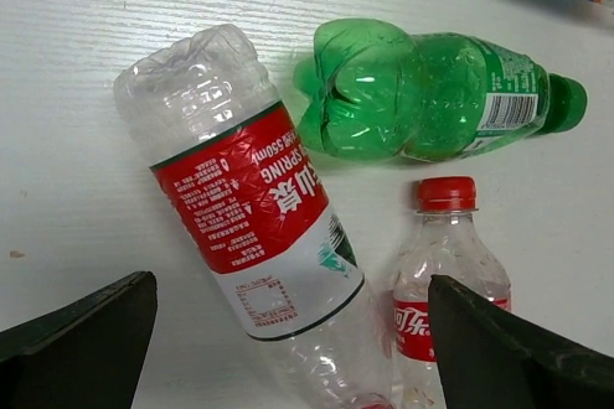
Question: If the goal is to get the green bottle @ 442,96 farther from the photo's vertical midline, should I tap its left or right side?
Answer: Left

Question: Is a rightward move in the image the correct choice for getting from the green bottle @ 442,96 to the red label @ 246,191?
Answer: No

Question: In a horizontally flipped copy of this photo, is the red label @ 246,191 to the right or left of the red-capped bottle @ 447,247?
Answer: Right

